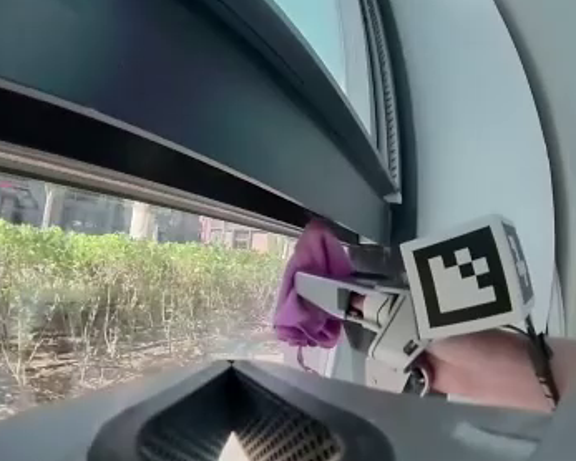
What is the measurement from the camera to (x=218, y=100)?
0.11 m

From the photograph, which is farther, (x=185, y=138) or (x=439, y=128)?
(x=439, y=128)

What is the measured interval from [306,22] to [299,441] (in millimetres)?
476

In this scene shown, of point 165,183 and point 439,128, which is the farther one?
point 439,128

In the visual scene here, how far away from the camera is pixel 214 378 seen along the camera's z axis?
0.276 ft

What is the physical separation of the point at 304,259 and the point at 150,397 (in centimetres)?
20.9

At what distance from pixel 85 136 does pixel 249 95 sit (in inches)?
3.67

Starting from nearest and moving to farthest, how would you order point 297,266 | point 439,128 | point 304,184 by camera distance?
point 304,184, point 297,266, point 439,128

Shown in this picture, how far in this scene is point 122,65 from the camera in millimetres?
70

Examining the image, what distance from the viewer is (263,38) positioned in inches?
4.83

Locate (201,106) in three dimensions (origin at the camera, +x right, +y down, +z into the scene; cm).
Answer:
(-3.8, -5.8, 10.5)

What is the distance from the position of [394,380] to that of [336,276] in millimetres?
107

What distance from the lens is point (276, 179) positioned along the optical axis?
0.524ft

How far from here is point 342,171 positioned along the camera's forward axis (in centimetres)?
25.7

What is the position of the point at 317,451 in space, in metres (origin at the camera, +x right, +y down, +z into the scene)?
(0.012, 0.064, 0.060)

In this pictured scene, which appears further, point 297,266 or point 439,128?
point 439,128

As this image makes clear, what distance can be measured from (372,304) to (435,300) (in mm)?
54

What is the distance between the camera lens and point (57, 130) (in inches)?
3.33

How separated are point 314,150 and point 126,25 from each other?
15.7 cm

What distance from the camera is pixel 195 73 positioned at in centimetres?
9.9

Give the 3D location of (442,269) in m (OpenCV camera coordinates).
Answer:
(0.099, 0.024, 0.154)

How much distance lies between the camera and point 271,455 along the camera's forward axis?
0.08 m

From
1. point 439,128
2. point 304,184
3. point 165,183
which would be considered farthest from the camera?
point 439,128
